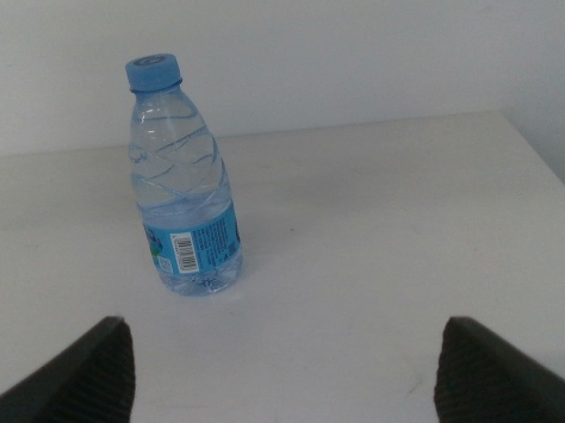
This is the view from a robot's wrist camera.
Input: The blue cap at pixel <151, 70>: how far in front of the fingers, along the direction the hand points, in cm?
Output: 22.2 centimetres
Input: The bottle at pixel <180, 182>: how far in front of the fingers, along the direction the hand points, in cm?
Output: 22.4 centimetres
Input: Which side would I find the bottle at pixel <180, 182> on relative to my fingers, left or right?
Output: left
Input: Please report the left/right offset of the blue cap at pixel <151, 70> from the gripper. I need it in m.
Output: left by 0.070 metres
